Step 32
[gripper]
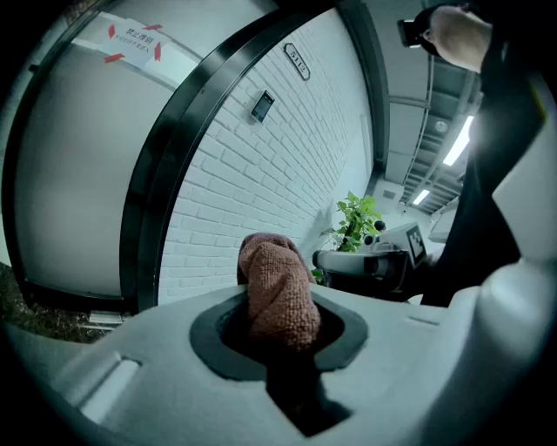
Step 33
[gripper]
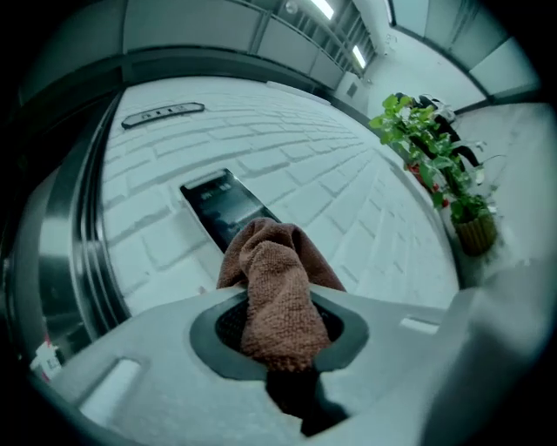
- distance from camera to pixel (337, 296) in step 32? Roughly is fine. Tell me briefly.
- Close to 7 cm.
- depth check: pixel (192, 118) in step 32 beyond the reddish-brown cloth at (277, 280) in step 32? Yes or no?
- Yes
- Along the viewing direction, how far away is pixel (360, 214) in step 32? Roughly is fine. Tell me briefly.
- Somewhere near 141 cm.
